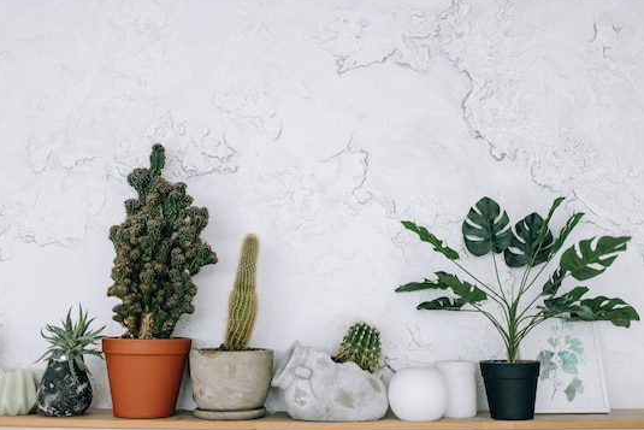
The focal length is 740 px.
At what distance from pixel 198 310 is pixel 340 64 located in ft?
2.24

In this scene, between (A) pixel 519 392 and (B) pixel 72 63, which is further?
(B) pixel 72 63

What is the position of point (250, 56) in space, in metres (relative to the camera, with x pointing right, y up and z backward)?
(-0.17, 0.39, -1.81)

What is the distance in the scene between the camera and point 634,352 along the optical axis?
171 cm

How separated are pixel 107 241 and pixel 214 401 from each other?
0.49 metres

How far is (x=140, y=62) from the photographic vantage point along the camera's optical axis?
182 centimetres

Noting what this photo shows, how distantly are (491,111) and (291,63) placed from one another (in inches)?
19.7

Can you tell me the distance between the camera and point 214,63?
1.81 metres

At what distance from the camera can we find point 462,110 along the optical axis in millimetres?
1793

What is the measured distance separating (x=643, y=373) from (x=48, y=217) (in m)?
1.44

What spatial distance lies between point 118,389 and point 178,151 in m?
0.57

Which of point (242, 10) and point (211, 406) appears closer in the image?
point (211, 406)

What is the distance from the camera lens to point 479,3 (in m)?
1.82

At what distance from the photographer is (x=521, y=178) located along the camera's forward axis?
1771mm

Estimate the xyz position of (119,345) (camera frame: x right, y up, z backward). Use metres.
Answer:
(-0.42, -0.27, -1.53)

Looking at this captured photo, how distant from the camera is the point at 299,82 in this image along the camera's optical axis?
1805 mm

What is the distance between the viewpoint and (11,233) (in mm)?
1774

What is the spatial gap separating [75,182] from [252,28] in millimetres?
572

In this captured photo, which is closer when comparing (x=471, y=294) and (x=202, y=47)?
(x=471, y=294)

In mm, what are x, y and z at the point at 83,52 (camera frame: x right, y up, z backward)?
(-590, 402, -1825)

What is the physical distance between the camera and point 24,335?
1740 millimetres
